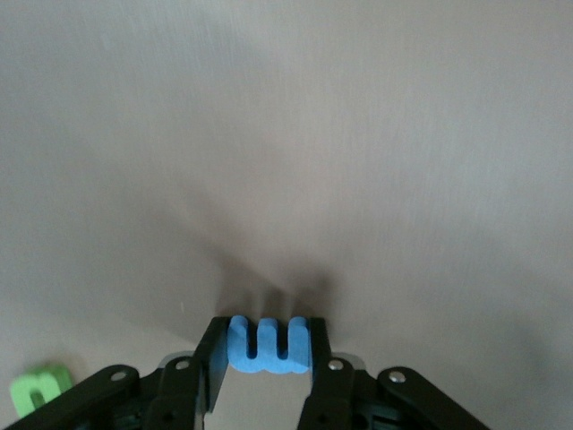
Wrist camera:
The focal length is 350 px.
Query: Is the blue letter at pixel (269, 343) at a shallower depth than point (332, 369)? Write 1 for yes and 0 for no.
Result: 0
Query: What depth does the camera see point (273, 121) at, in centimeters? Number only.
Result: 14
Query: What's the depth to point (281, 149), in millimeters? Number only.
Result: 140
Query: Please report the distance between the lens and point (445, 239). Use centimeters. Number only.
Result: 15
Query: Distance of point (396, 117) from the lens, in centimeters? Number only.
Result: 14
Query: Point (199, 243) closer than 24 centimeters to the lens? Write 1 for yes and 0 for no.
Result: 1
